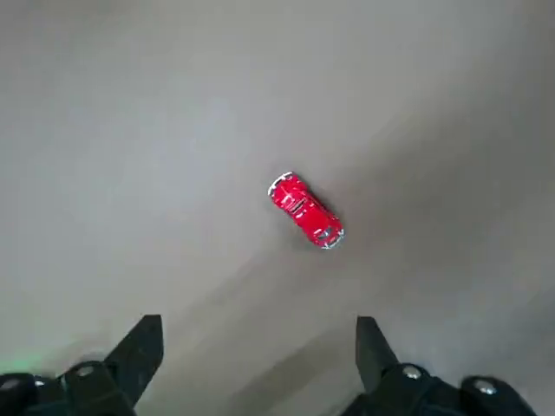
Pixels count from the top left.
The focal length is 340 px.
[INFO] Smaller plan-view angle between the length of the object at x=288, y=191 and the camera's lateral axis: 45 deg
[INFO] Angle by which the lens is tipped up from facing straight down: 10 deg
